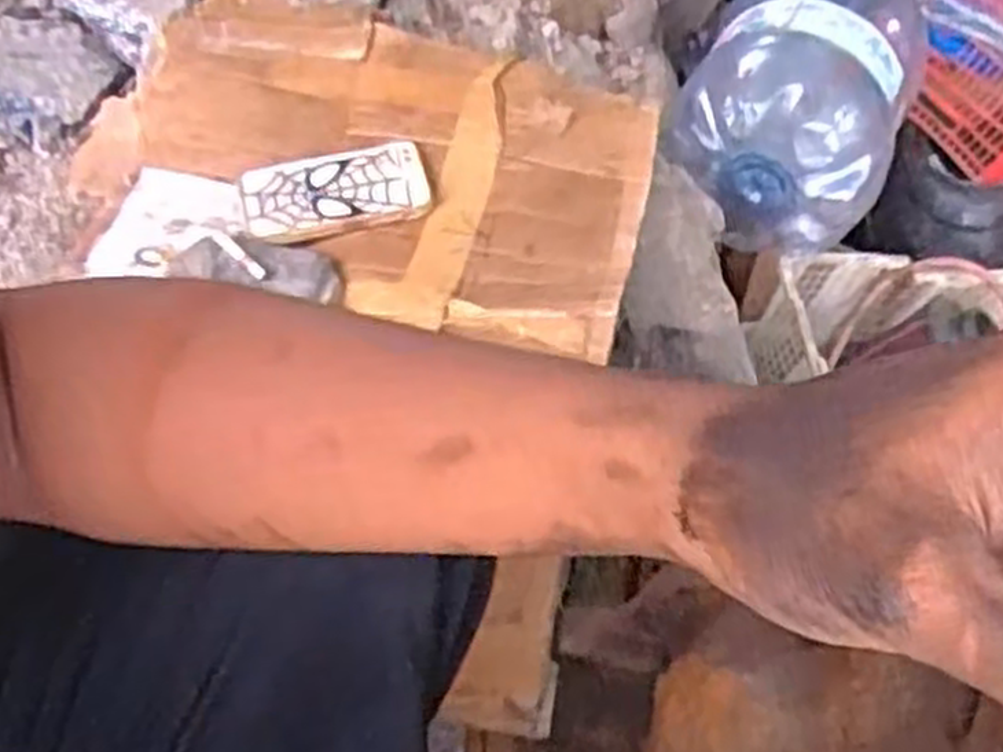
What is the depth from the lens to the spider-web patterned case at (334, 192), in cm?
92.8
